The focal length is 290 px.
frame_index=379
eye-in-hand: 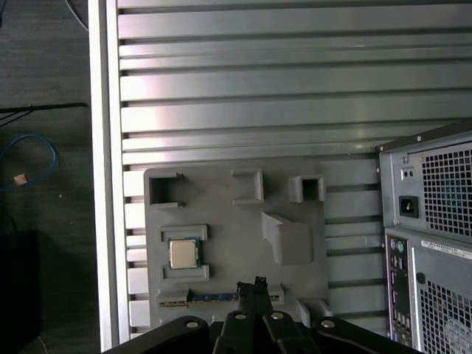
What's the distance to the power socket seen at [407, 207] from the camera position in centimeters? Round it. Looks like 33 cm.
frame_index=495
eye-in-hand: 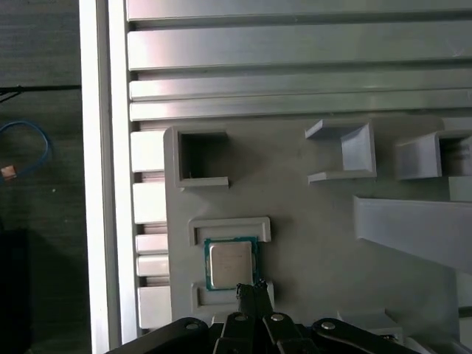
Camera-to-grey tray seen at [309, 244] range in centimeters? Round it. 22 cm or so.
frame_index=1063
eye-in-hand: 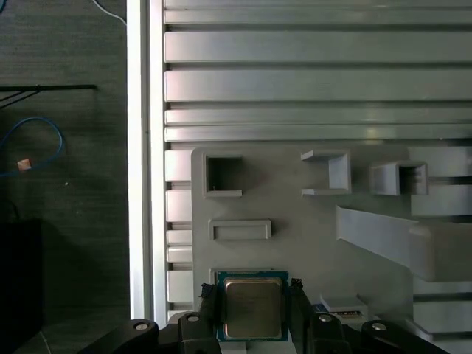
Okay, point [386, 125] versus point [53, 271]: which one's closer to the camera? Point [386, 125] sits closer.
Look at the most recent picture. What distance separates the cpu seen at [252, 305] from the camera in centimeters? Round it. It's roughly 15 cm from the lens.
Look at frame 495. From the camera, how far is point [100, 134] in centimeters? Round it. 23 cm from the camera.
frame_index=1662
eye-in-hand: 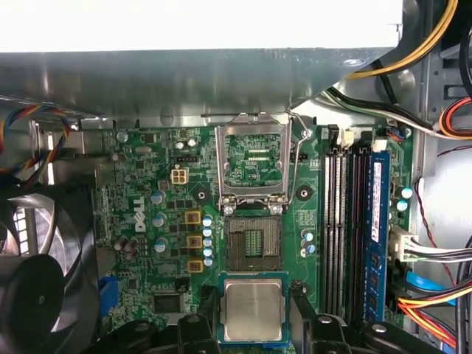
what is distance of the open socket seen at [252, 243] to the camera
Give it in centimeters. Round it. Approximately 22 cm.
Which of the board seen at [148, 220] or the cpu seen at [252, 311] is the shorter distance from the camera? That's the cpu.
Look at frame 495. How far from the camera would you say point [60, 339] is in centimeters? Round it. It's 105 cm away.
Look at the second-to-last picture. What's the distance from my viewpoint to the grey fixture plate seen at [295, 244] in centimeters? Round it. Roughly 28 cm.
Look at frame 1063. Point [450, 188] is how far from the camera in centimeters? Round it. Maybe 30 cm.
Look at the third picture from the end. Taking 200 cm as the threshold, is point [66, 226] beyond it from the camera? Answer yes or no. No.
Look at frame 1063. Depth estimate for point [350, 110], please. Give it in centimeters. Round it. About 30 cm from the camera.
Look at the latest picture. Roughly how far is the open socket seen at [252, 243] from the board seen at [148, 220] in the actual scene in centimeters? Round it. It comes to 8 cm.
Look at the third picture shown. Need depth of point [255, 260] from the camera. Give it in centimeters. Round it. Depth: 28 cm.
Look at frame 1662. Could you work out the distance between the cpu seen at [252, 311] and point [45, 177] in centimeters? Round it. About 14 cm, straight-line.
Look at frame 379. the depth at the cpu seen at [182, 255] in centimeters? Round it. It's about 34 cm away.
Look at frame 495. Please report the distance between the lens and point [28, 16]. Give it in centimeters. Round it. The depth is 109 cm.
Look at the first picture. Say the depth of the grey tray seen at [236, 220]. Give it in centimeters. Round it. Depth: 36 cm.
